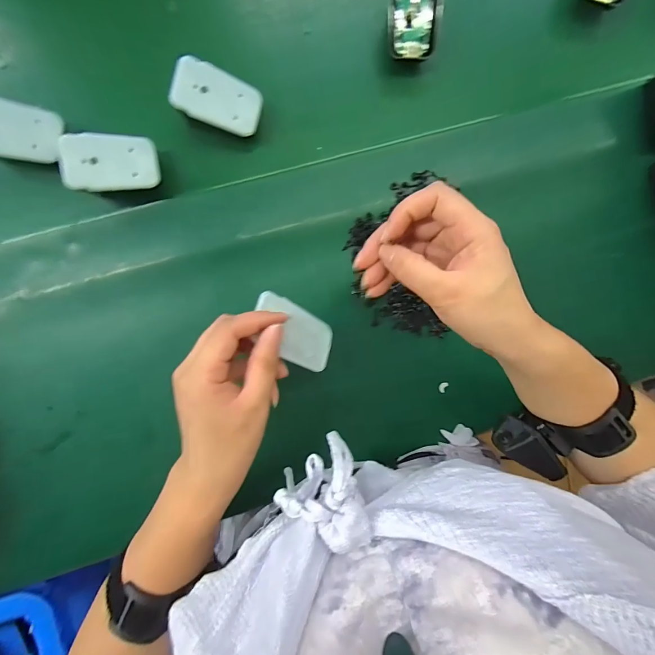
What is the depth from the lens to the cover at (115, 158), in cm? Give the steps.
Opposite edges: (58, 162), (159, 162)
Physical size across the line of sight ≈ 8.2 cm
Size in the image = 159 - 58 = 101 px
Focal length ≈ 350 px
Distance from the camera = focal length * physical size / size in the image = 350 * 8.2 / 101 = 28.4 cm
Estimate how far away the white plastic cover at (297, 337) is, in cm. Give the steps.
Opposite edges: (254, 309), (329, 356)
Physical size across the line of sight ≈ 6.8 cm
Size in the image = sqrt((329 - 254)^2 + (356 - 309)^2) = 89 px
Distance from the camera = focal length * physical size / size in the image = 350 * 6.8 / 89 = 26.7 cm
